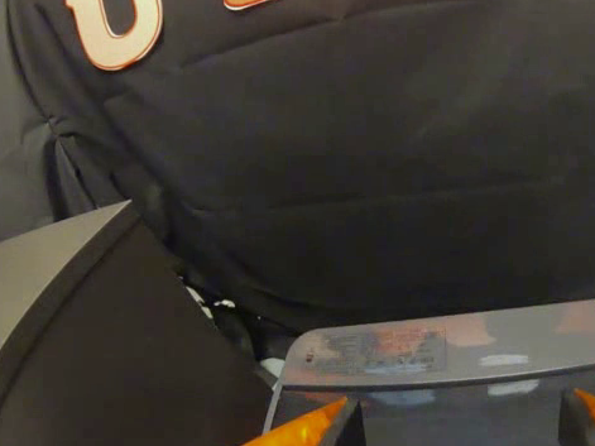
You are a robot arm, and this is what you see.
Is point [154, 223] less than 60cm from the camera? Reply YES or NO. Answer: NO
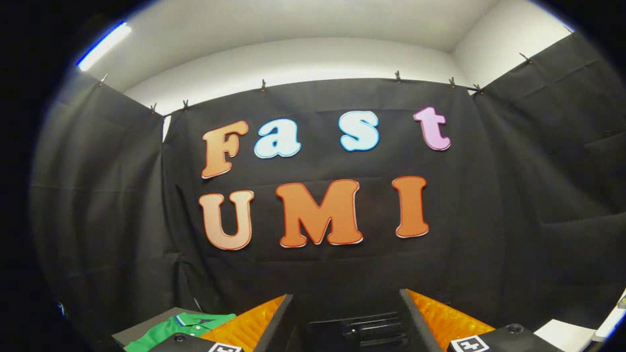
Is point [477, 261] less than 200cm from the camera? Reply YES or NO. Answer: YES
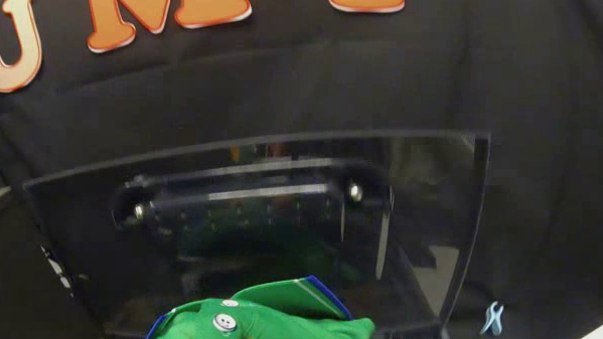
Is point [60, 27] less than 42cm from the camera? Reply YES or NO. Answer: NO
